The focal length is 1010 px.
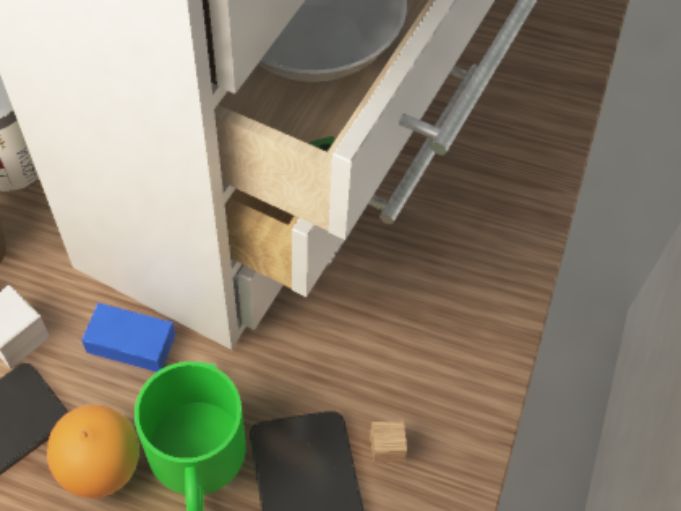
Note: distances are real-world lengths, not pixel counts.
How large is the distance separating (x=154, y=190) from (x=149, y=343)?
180 mm

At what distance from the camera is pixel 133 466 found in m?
0.751

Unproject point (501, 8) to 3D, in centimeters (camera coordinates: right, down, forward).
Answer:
(16.3, -25.1, 105.0)

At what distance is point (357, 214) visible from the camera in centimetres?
64.9

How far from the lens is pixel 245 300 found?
798mm

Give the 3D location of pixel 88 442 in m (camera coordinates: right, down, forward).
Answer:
(-0.185, 0.137, 0.728)

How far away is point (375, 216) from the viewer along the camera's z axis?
91.5cm

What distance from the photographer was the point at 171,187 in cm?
66.4

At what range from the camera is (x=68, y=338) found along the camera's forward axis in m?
0.841

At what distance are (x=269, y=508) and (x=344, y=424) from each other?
0.294 feet

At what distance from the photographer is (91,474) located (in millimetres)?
726

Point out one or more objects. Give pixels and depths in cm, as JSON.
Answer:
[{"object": "cube", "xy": [10, 326], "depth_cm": 79.8}, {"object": "mug", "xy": [192, 427], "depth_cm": 80.1}]

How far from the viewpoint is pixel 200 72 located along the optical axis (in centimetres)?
54.8
